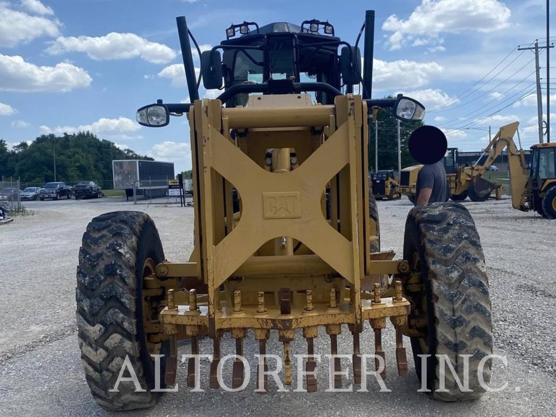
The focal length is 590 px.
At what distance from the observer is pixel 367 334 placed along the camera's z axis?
571 cm

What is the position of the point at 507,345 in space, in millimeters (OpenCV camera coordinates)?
(2010, 1197, 5074)

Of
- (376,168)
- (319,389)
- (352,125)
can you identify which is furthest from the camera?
(376,168)

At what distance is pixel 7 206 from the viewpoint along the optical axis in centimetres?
3231

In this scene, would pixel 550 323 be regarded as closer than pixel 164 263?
No

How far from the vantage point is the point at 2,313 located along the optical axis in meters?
7.21

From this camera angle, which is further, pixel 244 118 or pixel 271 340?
pixel 271 340

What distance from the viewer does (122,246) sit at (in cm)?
377

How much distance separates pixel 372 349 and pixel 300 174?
2.42m

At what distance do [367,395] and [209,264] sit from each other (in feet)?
5.03

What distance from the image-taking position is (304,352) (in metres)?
5.16

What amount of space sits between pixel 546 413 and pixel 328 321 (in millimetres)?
1551

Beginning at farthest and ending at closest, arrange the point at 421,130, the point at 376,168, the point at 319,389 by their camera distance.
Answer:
1. the point at 376,168
2. the point at 421,130
3. the point at 319,389

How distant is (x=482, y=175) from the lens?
2972 centimetres

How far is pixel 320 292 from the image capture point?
12.5ft

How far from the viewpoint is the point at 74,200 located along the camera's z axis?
5359 centimetres

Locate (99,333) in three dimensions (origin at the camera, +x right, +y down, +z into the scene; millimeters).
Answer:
(-1085, 761, 3635)

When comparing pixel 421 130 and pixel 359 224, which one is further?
pixel 421 130

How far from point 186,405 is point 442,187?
423 cm

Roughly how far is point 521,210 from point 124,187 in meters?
30.4

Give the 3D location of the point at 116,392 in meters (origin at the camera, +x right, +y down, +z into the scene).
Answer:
(-1.01, 1.15, 3.71)

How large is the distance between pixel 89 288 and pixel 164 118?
4.60 feet

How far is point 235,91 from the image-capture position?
15.1ft
